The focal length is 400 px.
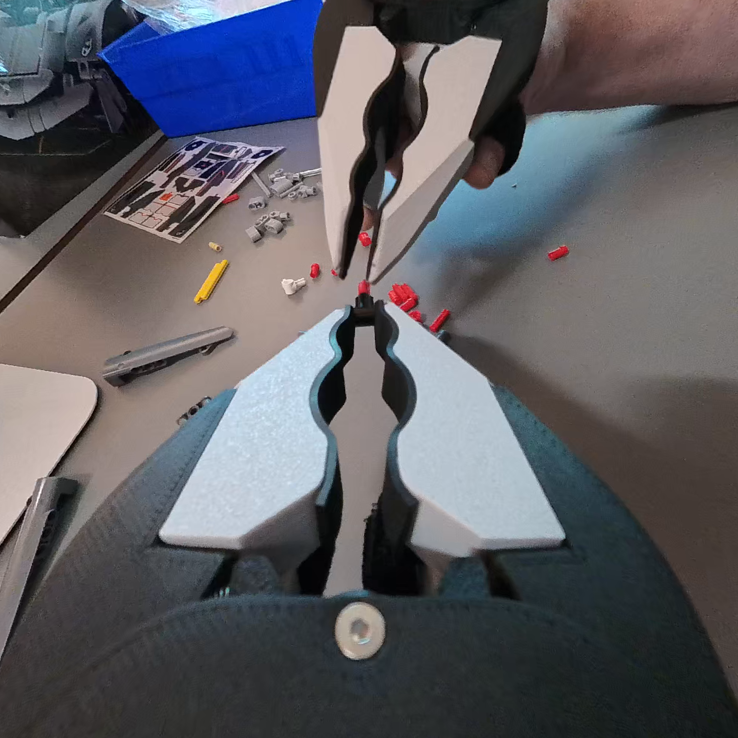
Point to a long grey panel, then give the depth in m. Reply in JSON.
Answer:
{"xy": [166, 354], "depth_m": 0.260}

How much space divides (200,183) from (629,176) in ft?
1.24

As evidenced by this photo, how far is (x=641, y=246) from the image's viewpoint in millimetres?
225

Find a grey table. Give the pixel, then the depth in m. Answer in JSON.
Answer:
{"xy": [612, 337], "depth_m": 0.200}

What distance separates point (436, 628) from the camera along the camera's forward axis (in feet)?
0.17

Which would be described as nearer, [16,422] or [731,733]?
[731,733]

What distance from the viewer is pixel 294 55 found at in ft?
1.22

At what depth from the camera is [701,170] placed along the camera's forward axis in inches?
9.61

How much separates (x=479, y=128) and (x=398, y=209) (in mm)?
42

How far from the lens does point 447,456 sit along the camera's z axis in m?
0.08

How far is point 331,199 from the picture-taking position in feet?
0.52

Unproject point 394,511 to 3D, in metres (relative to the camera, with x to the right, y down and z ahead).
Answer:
(0.004, 0.026, 0.075)

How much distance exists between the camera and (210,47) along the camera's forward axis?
0.39 m

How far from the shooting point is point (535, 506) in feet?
0.23

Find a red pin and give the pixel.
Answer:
[363, 287]

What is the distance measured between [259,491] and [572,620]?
0.05 metres

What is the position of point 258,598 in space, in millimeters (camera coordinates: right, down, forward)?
(-14, 29, 54)

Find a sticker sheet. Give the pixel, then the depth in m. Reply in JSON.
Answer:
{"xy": [195, 186], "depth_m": 0.405}

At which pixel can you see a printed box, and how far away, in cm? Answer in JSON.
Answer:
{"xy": [12, 39], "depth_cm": 38.9}

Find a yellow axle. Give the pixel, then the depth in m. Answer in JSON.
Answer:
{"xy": [210, 282], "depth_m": 0.301}

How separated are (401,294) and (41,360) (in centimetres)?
28.2

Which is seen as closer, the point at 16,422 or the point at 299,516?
the point at 299,516
